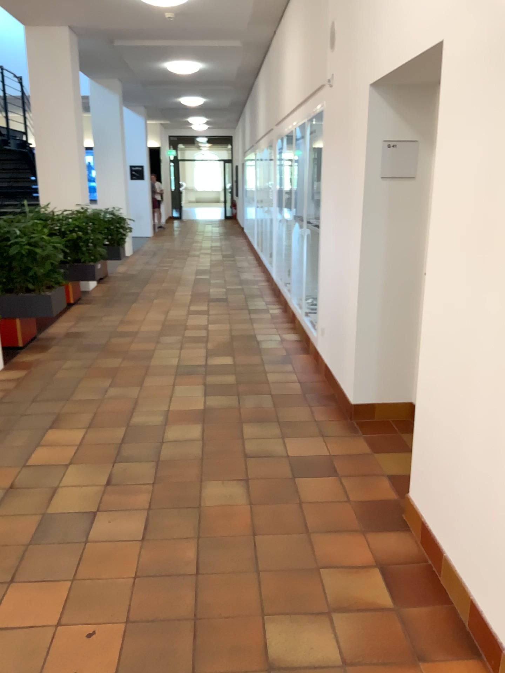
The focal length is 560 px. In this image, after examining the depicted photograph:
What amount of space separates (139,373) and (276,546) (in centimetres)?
255

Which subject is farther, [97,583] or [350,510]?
[350,510]

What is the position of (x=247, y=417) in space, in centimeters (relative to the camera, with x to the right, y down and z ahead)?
(-3, 61, 387)

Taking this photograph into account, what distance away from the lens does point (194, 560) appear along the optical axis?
241cm

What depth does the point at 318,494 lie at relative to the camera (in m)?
2.91

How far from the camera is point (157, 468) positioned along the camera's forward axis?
319cm

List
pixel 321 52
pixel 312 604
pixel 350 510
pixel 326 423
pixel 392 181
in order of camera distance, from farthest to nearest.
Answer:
1. pixel 321 52
2. pixel 326 423
3. pixel 392 181
4. pixel 350 510
5. pixel 312 604

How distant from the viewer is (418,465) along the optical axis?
255 centimetres

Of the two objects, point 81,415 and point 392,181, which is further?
point 81,415

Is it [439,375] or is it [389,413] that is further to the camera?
[389,413]

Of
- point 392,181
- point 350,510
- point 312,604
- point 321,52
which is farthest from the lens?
point 321,52

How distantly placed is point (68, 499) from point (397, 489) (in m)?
1.70

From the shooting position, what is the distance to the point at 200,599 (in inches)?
85.9

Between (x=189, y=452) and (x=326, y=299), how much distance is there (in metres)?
1.74

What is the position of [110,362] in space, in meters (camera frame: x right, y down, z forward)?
(-1.25, 0.30, 4.98)

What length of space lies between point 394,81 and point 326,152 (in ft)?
4.10

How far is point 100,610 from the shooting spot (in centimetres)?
213

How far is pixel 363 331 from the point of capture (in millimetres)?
3662

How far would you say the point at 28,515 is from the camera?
2.72m

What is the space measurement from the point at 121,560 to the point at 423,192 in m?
2.67

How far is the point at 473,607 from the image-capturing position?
6.53ft

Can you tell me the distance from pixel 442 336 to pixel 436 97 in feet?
5.83

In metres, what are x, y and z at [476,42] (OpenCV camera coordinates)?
(0.76, -0.98, 1.91)
